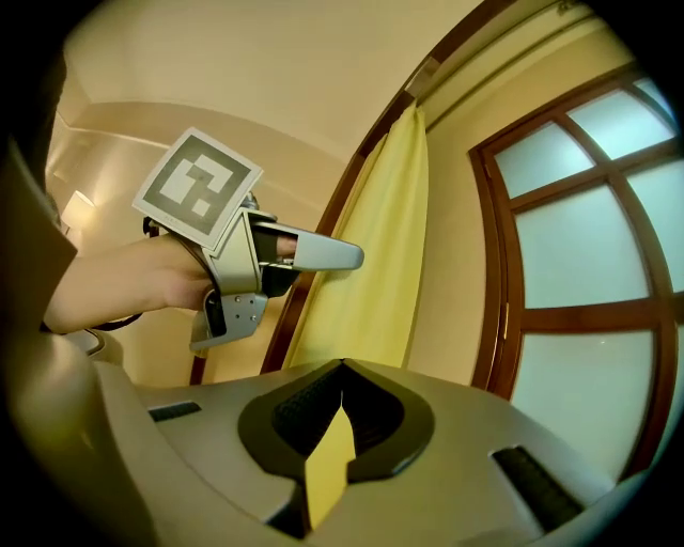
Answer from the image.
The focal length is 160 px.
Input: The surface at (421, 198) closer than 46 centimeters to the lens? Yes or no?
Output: yes
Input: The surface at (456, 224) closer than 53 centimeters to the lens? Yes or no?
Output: yes
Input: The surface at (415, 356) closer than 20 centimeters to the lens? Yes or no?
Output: no
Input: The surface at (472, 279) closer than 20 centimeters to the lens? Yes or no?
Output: no
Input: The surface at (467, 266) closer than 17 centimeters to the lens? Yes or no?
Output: no
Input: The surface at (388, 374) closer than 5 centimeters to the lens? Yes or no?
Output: no
